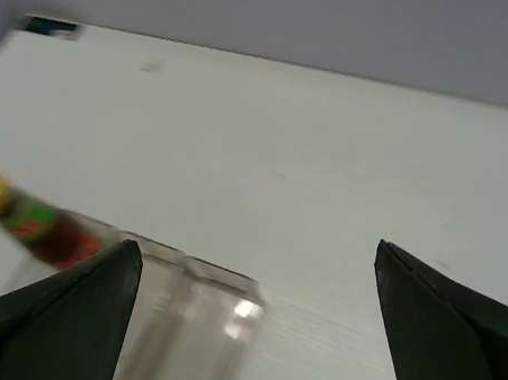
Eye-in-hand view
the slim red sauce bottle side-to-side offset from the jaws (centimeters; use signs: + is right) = -19.3
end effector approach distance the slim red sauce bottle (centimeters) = 13.6
